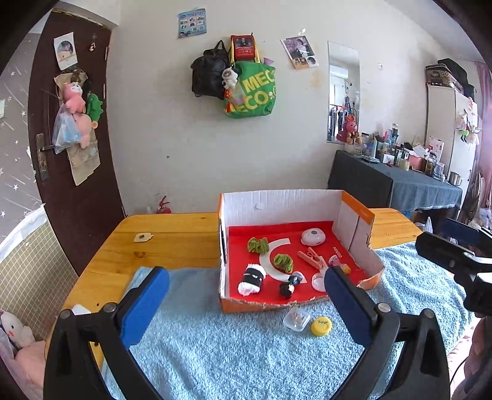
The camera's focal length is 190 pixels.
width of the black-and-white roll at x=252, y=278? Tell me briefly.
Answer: Around 0.035 metres, I'd say.
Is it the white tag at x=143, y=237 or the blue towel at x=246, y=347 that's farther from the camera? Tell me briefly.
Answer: the white tag
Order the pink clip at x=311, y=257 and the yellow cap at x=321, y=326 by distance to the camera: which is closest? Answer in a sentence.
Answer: The yellow cap is nearer.
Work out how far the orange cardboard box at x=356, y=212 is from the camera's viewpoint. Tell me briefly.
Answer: Looks like 0.344 metres.
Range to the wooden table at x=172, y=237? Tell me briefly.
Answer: Looks like 0.448 metres.
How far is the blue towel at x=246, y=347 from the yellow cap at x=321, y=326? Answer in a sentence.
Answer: It comes to 0.111 metres.
